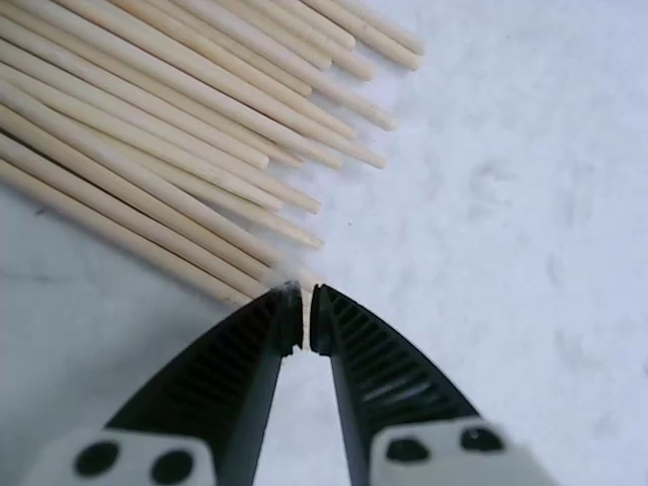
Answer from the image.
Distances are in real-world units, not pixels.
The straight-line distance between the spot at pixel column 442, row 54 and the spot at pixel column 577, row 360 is 0.133 meters.
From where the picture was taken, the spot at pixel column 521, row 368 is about 0.175 meters away.
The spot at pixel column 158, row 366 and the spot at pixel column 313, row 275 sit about 0.054 meters from each other.
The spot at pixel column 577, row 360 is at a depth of 0.184 meters.
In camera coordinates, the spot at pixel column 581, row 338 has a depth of 0.186 meters.
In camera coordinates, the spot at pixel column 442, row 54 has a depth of 0.179 meters.
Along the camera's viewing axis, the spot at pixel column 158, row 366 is 0.136 meters out.
